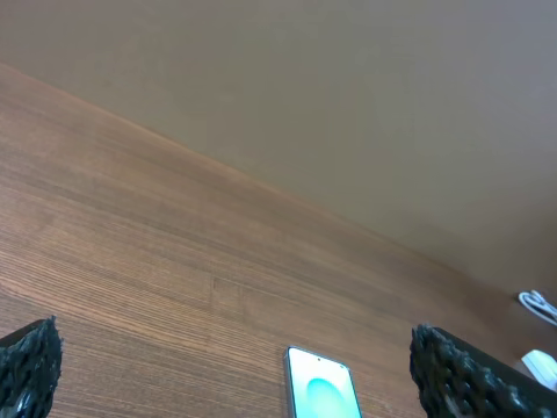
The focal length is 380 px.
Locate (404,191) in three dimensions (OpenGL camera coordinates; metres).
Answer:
(0.221, 0.032, -0.690)

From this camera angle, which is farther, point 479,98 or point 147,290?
point 479,98

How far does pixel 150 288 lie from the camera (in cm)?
32.4

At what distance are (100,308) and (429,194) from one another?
1.950ft

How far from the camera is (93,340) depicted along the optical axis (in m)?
0.26

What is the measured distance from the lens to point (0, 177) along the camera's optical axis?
0.33m

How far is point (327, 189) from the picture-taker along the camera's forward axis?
26.40 inches

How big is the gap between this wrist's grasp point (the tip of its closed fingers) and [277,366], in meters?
0.26

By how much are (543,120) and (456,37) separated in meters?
0.22

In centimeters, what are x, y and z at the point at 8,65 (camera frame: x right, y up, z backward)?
(-38.8, 20.7, -50.5)

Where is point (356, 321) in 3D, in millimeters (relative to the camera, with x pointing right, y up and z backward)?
(92, -134, -458)

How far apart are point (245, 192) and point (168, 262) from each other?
0.778 ft

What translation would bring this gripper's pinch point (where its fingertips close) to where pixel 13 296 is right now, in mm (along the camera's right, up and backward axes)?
(-178, -28, -154)

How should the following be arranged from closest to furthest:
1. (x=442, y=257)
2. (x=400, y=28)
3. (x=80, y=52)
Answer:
(x=80, y=52), (x=400, y=28), (x=442, y=257)

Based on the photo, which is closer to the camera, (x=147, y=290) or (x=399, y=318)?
(x=147, y=290)

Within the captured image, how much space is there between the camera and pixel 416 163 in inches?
26.12

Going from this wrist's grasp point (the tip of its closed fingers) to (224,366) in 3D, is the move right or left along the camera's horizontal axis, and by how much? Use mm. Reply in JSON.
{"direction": "left", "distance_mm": 34}

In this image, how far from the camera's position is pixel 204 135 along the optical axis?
595 millimetres

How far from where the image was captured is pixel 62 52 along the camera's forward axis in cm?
50.8

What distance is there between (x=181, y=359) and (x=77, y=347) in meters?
0.08

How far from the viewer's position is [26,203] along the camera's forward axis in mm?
322

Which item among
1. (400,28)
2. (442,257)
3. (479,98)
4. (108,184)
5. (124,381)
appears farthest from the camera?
(442,257)

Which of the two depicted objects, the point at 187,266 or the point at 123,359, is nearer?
the point at 123,359

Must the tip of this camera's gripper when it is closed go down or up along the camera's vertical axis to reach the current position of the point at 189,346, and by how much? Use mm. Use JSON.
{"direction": "down", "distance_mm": 77}

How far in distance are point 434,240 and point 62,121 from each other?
0.67 m

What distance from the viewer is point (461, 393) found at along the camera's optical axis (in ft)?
0.27

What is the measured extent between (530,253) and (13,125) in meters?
0.92
